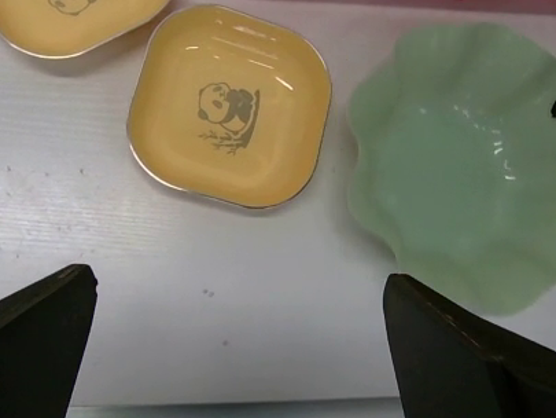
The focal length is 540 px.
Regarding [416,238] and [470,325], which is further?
[416,238]

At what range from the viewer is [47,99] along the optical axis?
0.396 m

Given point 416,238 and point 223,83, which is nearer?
point 223,83

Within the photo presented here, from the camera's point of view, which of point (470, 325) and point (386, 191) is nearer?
point (470, 325)

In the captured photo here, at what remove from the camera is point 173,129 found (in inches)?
16.26

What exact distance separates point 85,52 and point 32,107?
0.190 feet

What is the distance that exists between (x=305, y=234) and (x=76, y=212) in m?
0.177

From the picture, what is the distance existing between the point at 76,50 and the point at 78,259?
154 mm

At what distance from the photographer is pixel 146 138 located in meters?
0.400

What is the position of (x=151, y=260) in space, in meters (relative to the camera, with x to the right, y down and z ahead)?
(-0.095, 0.039, 0.402)

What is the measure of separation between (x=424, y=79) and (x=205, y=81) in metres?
0.189

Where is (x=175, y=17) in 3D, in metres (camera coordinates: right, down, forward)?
(-0.076, -0.140, 0.393)

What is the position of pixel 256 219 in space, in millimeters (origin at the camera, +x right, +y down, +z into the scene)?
(-18, 8, 425)

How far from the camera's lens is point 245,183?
1.384 ft

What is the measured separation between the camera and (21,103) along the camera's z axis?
1.282 feet

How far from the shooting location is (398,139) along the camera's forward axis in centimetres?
46.4

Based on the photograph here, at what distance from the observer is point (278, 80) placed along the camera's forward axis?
437 mm

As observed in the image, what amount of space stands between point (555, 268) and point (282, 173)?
24.0 centimetres

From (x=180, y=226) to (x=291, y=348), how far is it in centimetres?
12.9

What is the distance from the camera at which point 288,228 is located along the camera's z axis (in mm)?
431

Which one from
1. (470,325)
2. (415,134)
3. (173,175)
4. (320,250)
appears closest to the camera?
(470,325)

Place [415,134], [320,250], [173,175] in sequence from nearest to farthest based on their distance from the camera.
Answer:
[173,175], [320,250], [415,134]

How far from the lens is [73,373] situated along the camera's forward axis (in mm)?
133
